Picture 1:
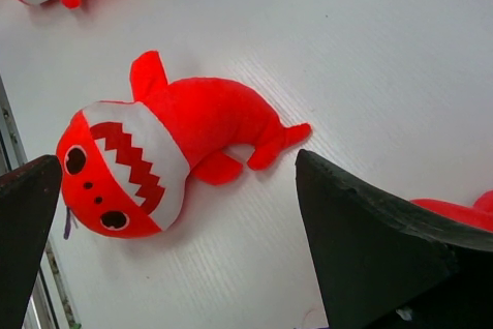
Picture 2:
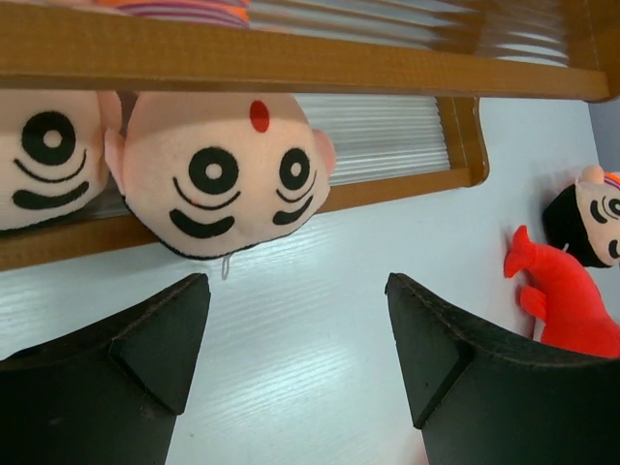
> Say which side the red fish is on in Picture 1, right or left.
Left
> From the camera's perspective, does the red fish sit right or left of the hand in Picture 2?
Right
